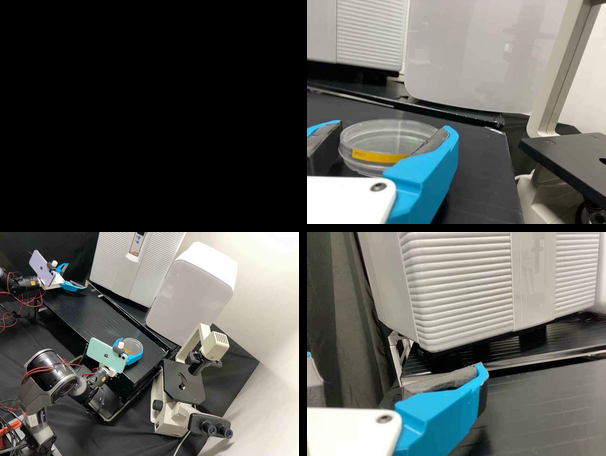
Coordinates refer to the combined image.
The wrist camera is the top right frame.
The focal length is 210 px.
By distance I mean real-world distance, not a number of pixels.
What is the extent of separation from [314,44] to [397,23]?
180 millimetres

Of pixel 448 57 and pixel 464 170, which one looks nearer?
pixel 464 170

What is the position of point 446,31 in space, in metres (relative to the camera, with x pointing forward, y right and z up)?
(0.360, -0.017, 0.137)

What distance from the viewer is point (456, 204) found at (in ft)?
0.494

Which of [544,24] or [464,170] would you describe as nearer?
[464,170]

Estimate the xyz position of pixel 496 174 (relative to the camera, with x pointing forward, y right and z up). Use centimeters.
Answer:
(19.9, 3.8, -6.0)

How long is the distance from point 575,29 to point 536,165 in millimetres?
190

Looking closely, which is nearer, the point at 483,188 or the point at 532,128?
the point at 483,188

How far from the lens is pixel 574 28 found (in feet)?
0.918

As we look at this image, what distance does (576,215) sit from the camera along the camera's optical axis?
249 millimetres

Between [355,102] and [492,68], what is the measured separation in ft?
0.804

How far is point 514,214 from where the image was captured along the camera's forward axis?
15.1 centimetres

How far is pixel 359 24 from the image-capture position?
0.459m

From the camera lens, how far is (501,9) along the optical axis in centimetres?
35.7

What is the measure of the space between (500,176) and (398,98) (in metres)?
0.296

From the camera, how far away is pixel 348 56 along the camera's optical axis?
1.562ft

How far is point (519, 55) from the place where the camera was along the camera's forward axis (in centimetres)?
38.8
